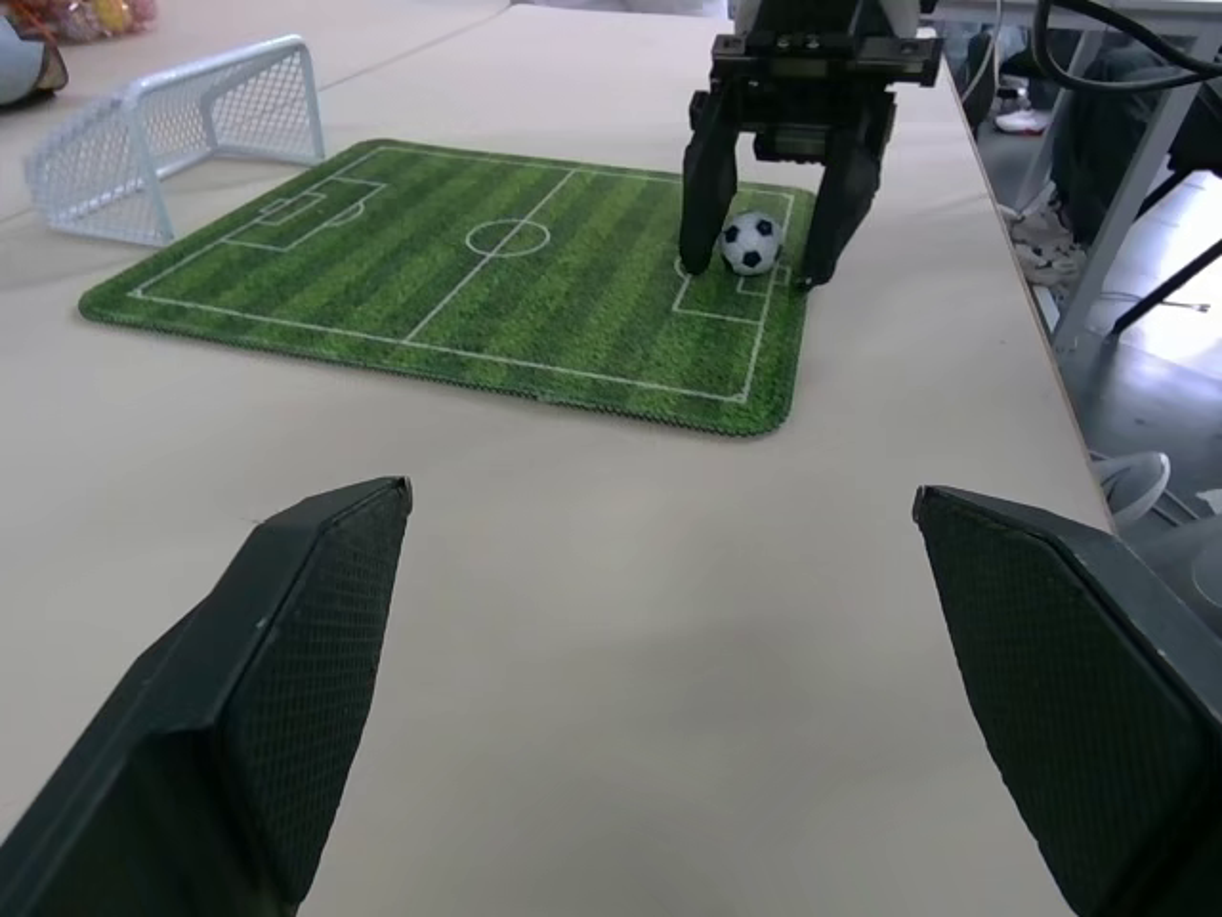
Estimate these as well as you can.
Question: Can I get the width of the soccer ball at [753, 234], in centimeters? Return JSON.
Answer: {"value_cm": 2.1}

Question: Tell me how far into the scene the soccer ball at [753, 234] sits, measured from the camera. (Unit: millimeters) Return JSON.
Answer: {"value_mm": 262}

